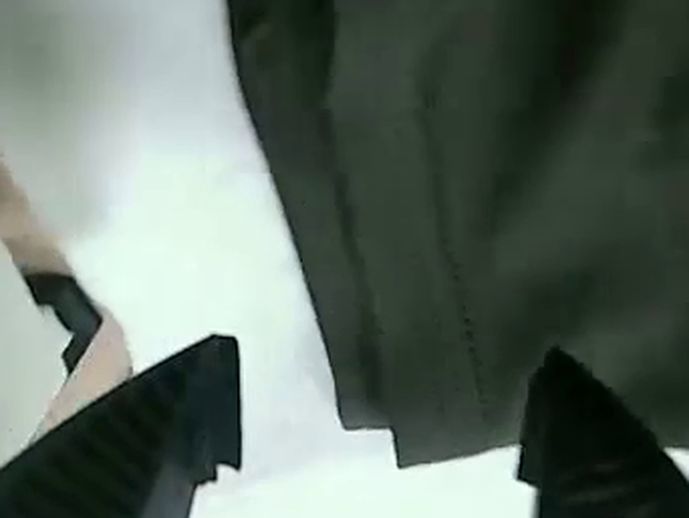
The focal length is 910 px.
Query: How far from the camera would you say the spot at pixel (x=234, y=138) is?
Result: 0.174 m
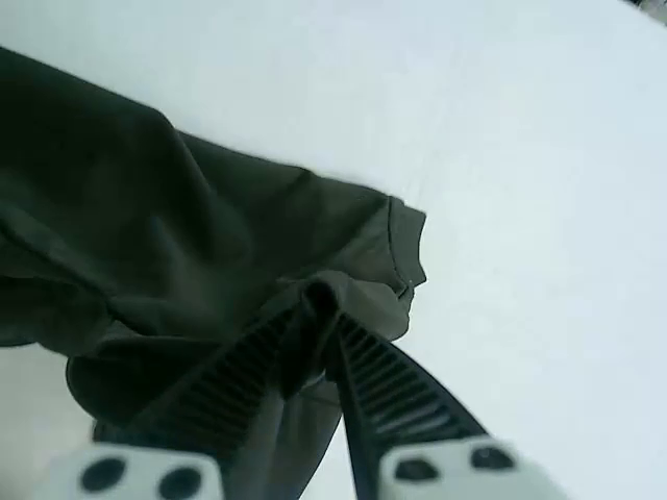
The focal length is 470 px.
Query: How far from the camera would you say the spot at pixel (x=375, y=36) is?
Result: 0.314 m
